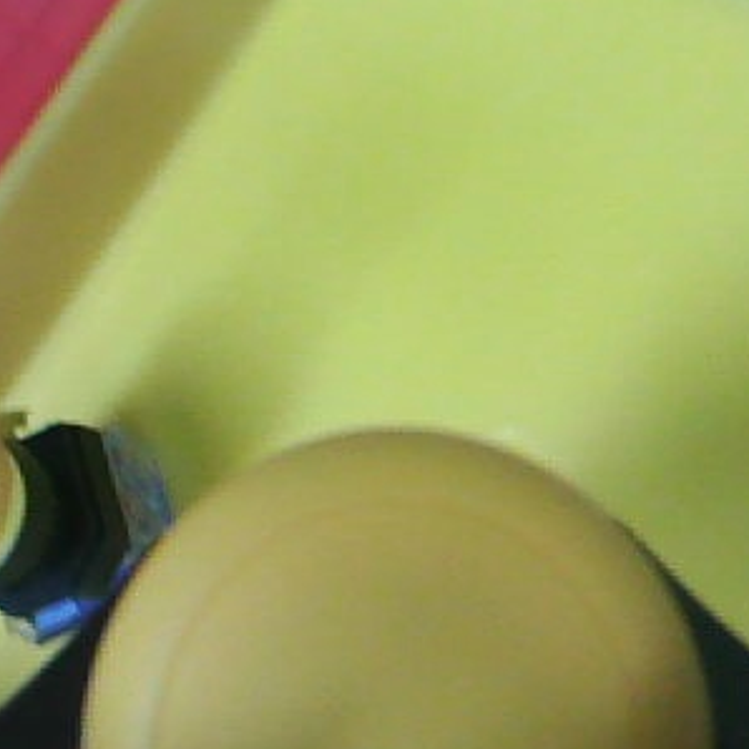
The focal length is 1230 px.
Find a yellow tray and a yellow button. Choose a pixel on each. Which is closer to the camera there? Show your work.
Yellow tray: at (546, 106), depth ~ 27.6 cm
Yellow button: at (395, 684), depth ~ 7.6 cm
Comparison: 7.6 < 27.6
Closer to the camera: yellow button
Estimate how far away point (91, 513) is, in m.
0.235
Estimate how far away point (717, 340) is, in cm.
25.1
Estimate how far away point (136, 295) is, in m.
0.288
